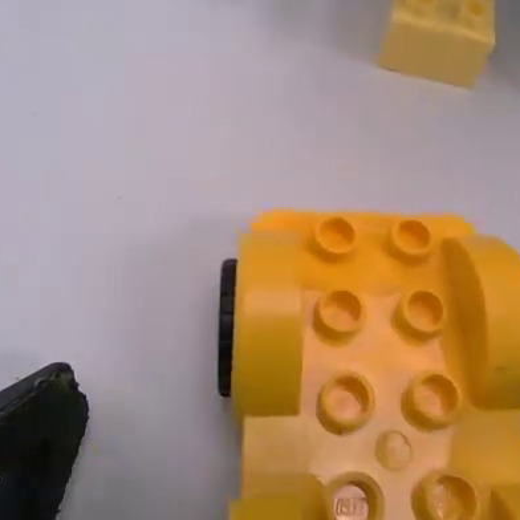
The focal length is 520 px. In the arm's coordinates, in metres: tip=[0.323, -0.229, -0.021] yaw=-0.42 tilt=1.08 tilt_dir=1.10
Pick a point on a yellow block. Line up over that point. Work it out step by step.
Yellow block: at (441, 32)
Where the gripper would land: (329, 394)
Error right in the picture ≈ 0.034 m
Error up in the picture ≈ 0.106 m
Picture right, in the arm's axes = (cos(yaw), sin(yaw)) = (cos(-0.42), sin(-0.42)) = (0.913, -0.408)
Picture up, in the arm's axes = (-sin(yaw), cos(yaw)) = (0.408, 0.913)
Move = error right × picture right + error up × picture up = 0.034 × (0.913, -0.408) + 0.106 × (0.408, 0.913) = (0.074, 0.083) m
Goal = tip + move = (0.323, -0.229) + (0.074, 0.083) = (0.397, -0.146) m
Length of the move = √(0.074² + 0.083²) = 0.111 m
Lined up before the move (within 0.02 m)? 0.111 ≥ 0.02, so no
